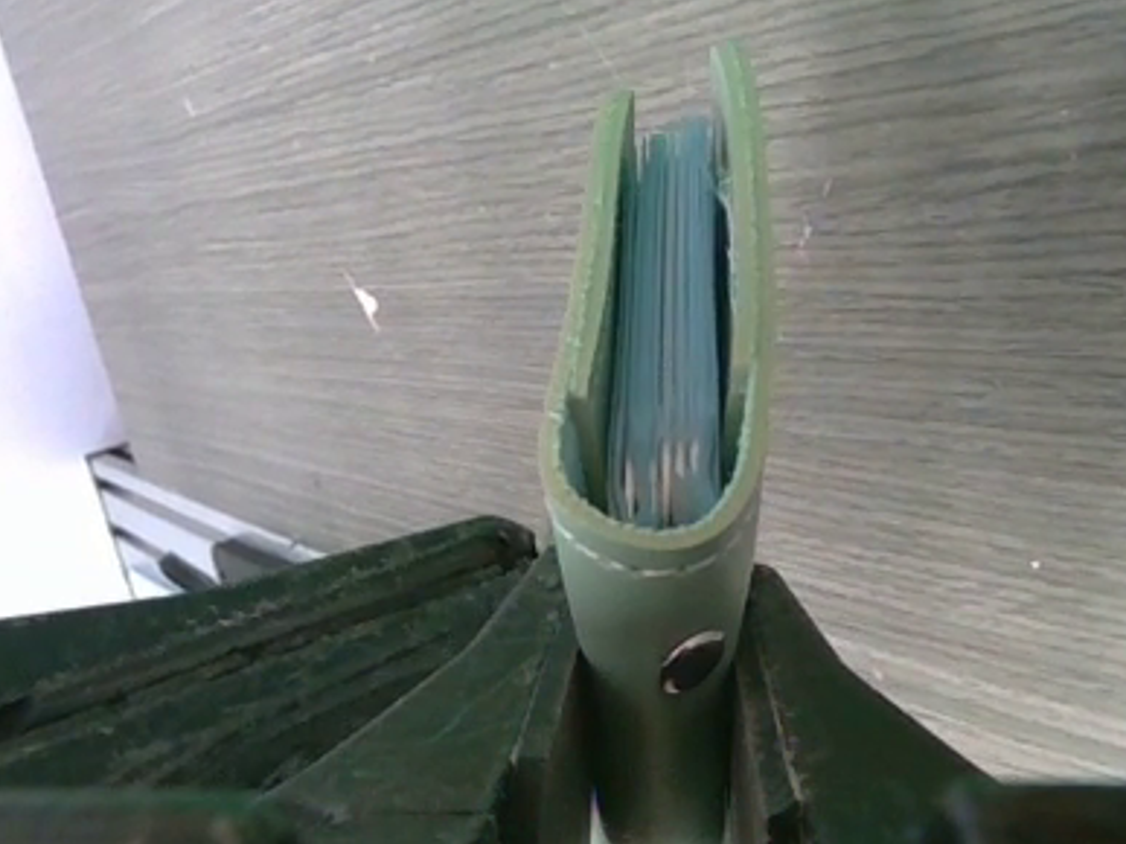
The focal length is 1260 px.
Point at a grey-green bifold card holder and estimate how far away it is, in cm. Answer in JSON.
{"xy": [664, 350], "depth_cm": 11.3}
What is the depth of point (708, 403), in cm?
10.9
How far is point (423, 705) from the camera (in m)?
0.098
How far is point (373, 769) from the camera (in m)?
0.084
